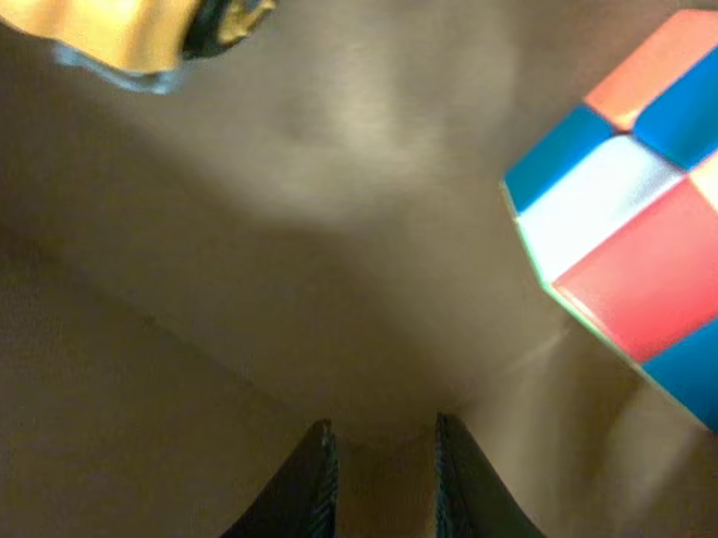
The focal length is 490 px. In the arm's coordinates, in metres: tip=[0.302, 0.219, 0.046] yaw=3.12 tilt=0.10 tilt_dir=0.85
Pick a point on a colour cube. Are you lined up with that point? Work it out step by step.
Colour cube: at (682, 189)
Going straight down, the gripper lands at: (384, 297)
Offset right in the image ≈ 0.046 m
Offset up in the image ≈ 0.053 m
Image right, in the arm's axes = (cos(yaw), sin(yaw)) = (cos(3.12), sin(3.12)) = (-1.000, 0.022)
Image up, in the arm's axes = (-sin(yaw), cos(yaw)) = (-0.022, -1.000)
Move = offset right · image right + offset up · image up = 0.046 · (-1.000, 0.022) + 0.053 · (-0.022, -1.000) = (-0.047, -0.052) m
Goal = tip + move = (0.302, 0.219) + (-0.047, -0.052) = (0.255, 0.167) m
Distance to move = √((-0.047)² + (-0.052)²) = 0.070 m
Lined up (within 0.02 m)? 0.070 ≥ 0.02, so no
